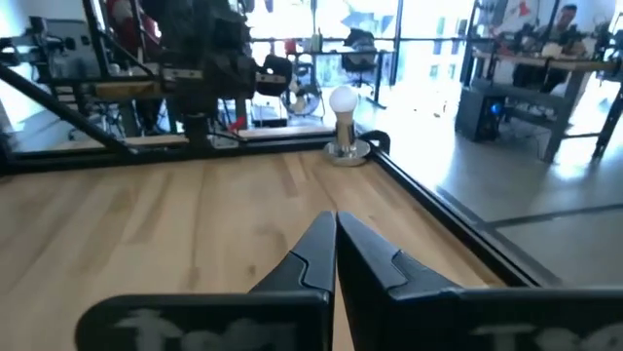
1. Guess how far the spot at pixel (285, 15) is from the lens. (Unit: m)
Around 4.09 m.
2. What distance is the white globe lamp seen at (342, 100) from the camera at? (Unit: m)
Around 0.62 m.
3. When you look at this picture and think about how far things are from the camera, which would you say is nearer, the spot at pixel (567, 99) or the spot at pixel (454, 43)?
The spot at pixel (567, 99).
4. Any idea how far the white globe lamp seen at (342, 100) is from the spot at pixel (454, 43)? (Unit: m)
Around 4.30 m.
5. Tell me the distance from the camera to the spot at pixel (143, 114). (Unit: m)
Around 1.68 m.
6. closest to cam between the spot at pixel (542, 44) and the spot at pixel (72, 311)?
The spot at pixel (72, 311).
7. What depth would a depth sensor at the camera report for the spot at pixel (303, 220)? (Unit: m)
Around 0.47 m.
